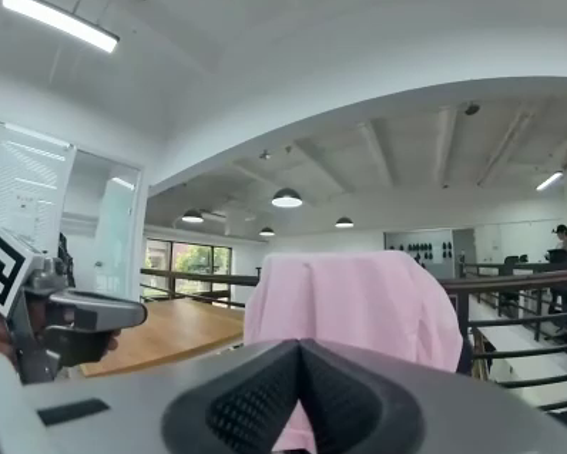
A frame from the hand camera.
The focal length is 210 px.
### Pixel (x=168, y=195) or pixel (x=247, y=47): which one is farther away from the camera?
pixel (x=168, y=195)

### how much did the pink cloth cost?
i can't tell what it cost from a photo.

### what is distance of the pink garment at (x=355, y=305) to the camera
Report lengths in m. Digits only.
0.29

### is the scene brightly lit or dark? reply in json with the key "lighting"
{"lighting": "bright"}

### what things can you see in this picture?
there's a pink cloth draped over something, a wooden surface, dark railings, hanging lamps, windows, a glass door and parts of a gripper.

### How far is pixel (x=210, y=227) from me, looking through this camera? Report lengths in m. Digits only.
6.50

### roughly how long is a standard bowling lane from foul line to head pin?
it's about 18.3 metres, or 60 feet.

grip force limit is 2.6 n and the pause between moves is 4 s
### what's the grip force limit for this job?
the grip force limit is 2.6 n.

